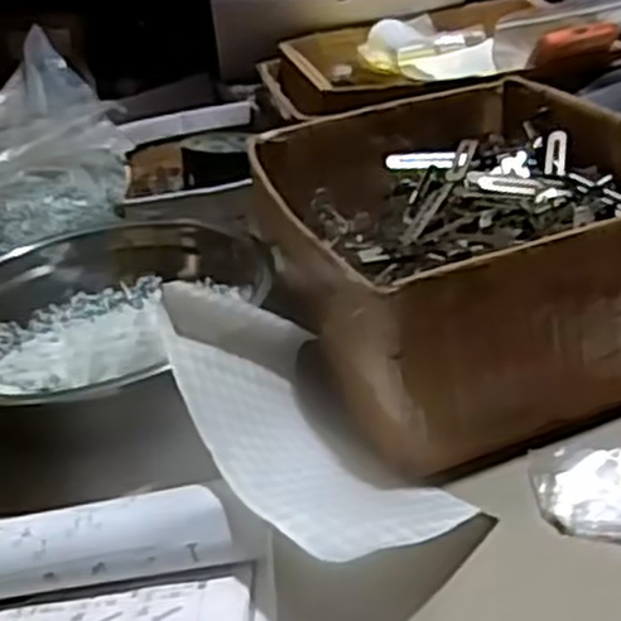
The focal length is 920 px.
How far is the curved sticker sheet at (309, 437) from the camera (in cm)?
51.1
